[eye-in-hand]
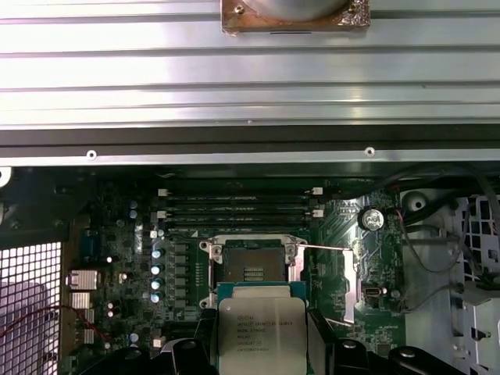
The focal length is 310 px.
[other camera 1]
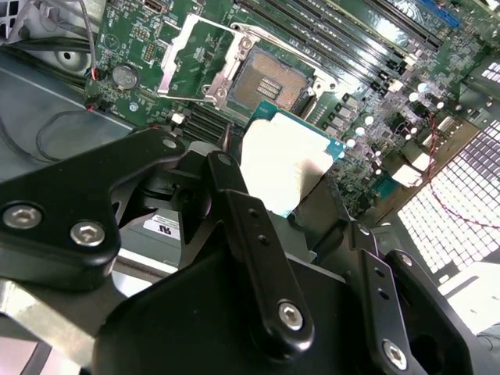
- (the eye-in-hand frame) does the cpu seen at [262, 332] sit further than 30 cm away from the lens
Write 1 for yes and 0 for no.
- 0
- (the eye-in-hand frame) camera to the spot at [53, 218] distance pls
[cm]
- approximately 22.4 cm
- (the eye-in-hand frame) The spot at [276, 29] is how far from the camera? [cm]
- approximately 32.8 cm
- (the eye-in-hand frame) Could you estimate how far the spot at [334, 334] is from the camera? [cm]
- approximately 11.6 cm
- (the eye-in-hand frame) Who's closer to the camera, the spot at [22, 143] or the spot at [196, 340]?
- the spot at [196, 340]
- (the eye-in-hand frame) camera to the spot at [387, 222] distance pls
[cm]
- approximately 29.7 cm
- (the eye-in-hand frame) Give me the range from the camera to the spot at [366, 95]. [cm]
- approximately 32.8 cm
